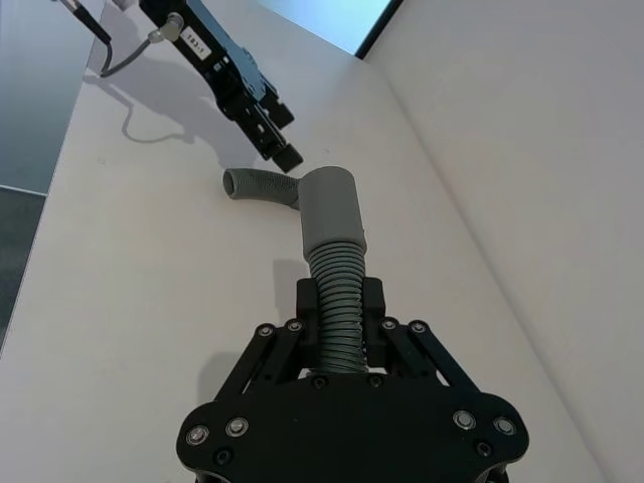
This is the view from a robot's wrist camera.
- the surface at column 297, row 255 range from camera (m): 0.38
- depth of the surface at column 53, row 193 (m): 0.30
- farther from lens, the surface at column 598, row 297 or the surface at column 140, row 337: surface at column 598, row 297
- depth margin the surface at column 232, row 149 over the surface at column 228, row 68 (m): 0.13
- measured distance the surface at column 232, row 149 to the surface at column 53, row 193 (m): 0.19
